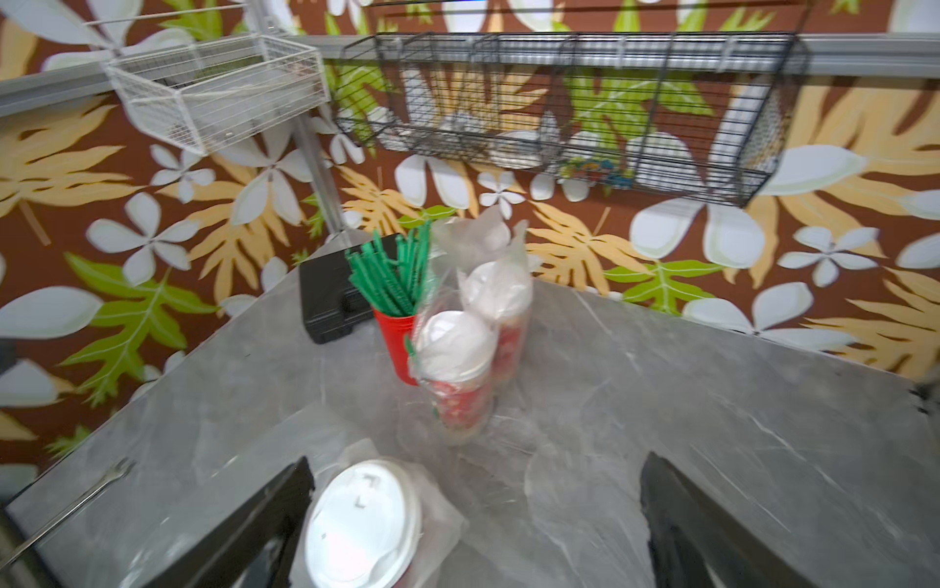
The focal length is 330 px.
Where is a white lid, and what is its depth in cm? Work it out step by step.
Pixel: (501, 301)
Edge pixels: (461, 294), (532, 286)
Size in the image = sqrt((532 - 461)^2 + (294 - 286)^2) = 71 px
True size: about 9.2 cm
Depth = focal length * true size / size in the image = 330 * 9.2 / 71 = 42.8 cm
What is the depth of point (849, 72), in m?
0.344
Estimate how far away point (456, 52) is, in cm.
50.1
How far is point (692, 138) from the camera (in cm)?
45.7
